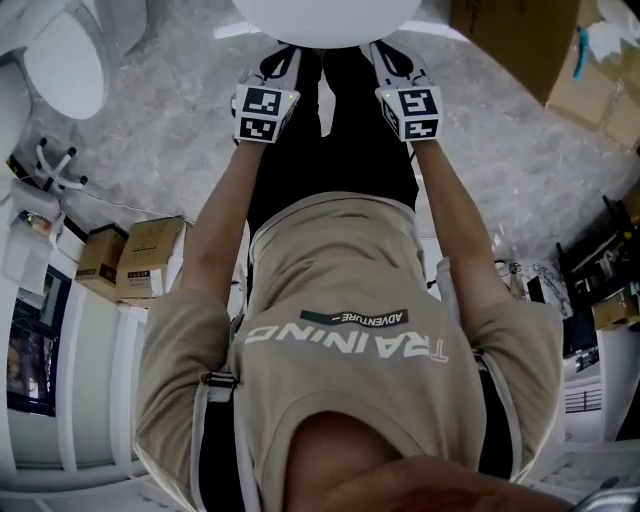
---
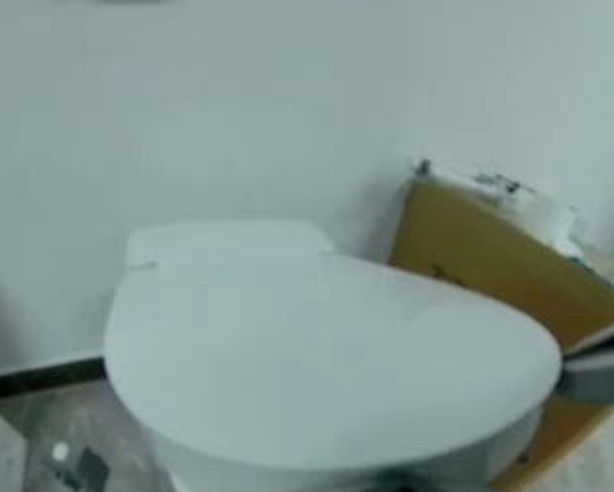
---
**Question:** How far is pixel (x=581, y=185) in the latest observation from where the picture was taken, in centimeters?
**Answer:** About 122.6 cm.

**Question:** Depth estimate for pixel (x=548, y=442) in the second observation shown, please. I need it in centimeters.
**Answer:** About 40.4 cm.

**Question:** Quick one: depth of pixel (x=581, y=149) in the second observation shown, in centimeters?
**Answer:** About 109.1 cm.

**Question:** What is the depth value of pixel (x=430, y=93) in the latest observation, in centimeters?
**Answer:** About 79.4 cm.

